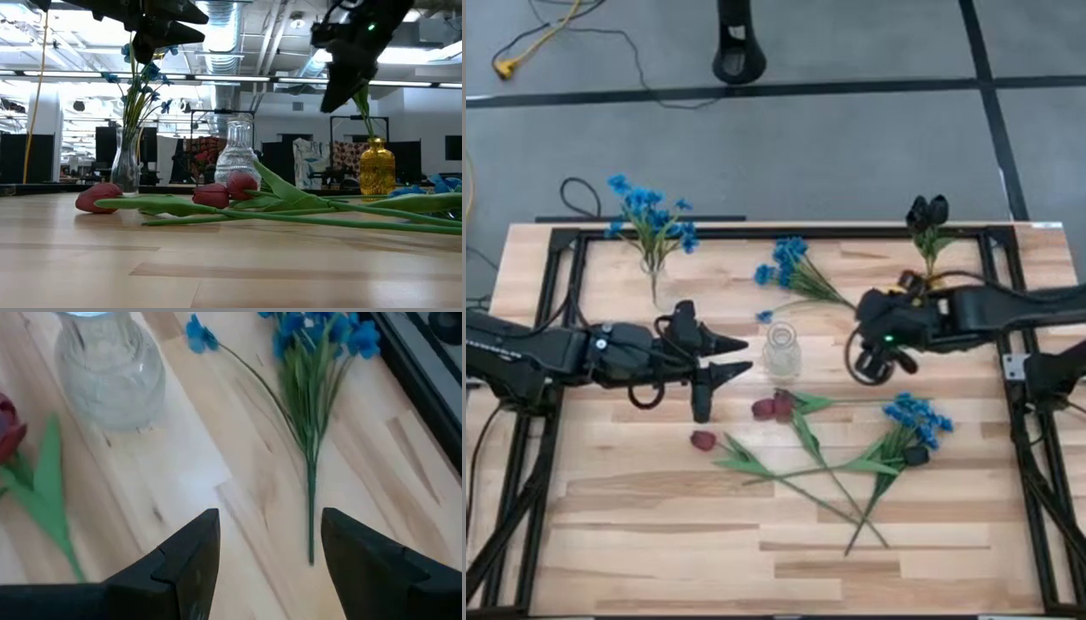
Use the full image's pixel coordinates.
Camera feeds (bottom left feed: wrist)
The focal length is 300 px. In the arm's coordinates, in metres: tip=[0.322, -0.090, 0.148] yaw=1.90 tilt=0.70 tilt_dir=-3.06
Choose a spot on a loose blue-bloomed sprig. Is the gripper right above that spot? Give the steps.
Loose blue-bloomed sprig: at (315, 358)
Spot straight below the gripper: (220, 549)
Error right in the picture ≈ 0.082 m
Error up in the picture ≈ 0.175 m
Picture right, in the arm's axes = (cos(yaw), sin(yaw)) = (cos(1.90), sin(1.90)) = (-0.323, 0.946)
Picture up, in the arm's axes = (-sin(yaw), cos(yaw)) = (-0.946, -0.323)
Move = error right * picture right + error up * picture up = 0.082 * (-0.323, 0.946) + 0.175 * (-0.946, -0.323) = (-0.192, 0.021) m
Target = tip + move = (0.322, -0.090) + (-0.192, 0.021) = (0.130, -0.069) m
Distance to move = sqrt((-0.192)^2 + 0.021^2) = 0.193 m
Lined up (within 0.02 m)? 0.193 >= 0.02, so no
